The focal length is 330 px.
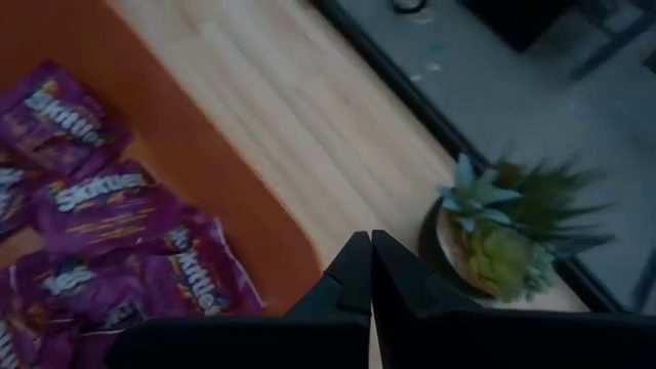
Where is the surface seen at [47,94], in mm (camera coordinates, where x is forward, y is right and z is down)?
(246, -211, -68)

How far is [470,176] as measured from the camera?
267 mm

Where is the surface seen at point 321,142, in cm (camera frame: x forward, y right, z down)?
(35.2, -0.9, -4.5)

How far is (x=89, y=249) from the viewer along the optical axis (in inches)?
8.58

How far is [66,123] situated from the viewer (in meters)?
0.250

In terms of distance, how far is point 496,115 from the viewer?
1.767 m

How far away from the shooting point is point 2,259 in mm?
228

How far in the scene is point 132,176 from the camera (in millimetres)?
251

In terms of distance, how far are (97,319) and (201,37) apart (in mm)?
302

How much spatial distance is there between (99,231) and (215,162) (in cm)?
9.4

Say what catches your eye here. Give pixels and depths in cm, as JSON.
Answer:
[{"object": "small potted green plant", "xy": [508, 231], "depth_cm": 25.3}]

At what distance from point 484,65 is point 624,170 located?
97.2 cm

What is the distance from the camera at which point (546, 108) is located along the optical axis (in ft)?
6.274

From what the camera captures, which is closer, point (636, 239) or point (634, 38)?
point (636, 239)

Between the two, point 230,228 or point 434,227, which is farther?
point 434,227

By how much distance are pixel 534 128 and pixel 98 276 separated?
6.761 ft

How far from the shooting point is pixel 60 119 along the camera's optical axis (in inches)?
9.78

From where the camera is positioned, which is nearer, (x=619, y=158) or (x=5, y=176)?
(x=5, y=176)
